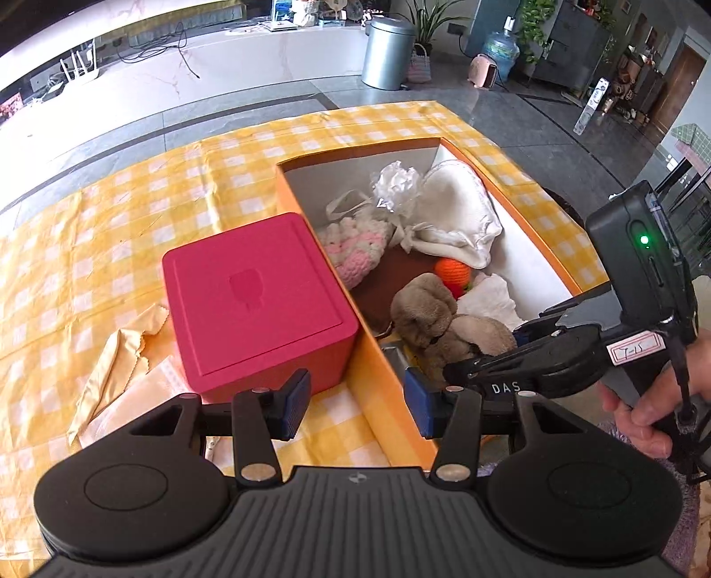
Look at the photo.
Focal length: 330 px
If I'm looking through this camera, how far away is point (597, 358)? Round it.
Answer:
0.13 m
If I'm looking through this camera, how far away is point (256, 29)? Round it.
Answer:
1.20 m
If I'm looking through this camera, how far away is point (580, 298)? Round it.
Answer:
0.20 m
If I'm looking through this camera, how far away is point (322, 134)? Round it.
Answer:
0.51 m
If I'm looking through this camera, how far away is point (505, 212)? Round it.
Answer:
0.32 m
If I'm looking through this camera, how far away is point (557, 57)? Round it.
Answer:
1.85 m
